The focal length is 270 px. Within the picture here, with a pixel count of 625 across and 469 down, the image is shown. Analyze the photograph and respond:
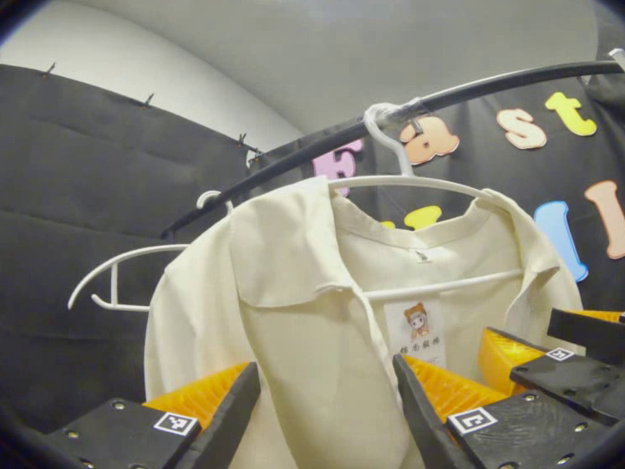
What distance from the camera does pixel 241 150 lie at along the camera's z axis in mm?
1568

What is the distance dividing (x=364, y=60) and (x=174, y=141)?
1868 millimetres

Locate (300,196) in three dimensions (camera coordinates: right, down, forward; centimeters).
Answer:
(-0.9, -3.2, 19.6)

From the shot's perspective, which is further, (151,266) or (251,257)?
(151,266)

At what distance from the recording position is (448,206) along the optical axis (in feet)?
2.694

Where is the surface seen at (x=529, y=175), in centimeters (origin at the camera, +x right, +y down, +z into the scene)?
(75.0, -22.7, 67.7)

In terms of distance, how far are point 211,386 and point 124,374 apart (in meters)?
0.840

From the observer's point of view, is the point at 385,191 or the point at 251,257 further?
the point at 385,191

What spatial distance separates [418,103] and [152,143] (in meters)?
1.189

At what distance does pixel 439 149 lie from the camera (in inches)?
36.77

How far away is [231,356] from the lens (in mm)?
143

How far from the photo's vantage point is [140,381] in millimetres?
610

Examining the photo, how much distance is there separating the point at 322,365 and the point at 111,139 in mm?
1203

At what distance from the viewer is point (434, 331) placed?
6.68 inches

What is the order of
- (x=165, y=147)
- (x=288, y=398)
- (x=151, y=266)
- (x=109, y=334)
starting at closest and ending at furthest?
1. (x=288, y=398)
2. (x=109, y=334)
3. (x=151, y=266)
4. (x=165, y=147)

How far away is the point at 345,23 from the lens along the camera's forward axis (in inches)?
59.36

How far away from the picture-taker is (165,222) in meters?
0.956

